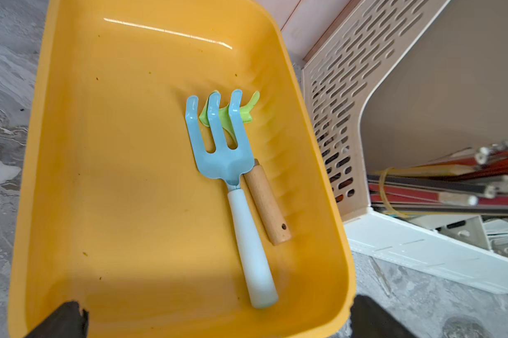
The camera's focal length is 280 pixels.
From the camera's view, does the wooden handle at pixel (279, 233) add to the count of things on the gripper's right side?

Yes.

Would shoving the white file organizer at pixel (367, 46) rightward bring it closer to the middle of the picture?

No.

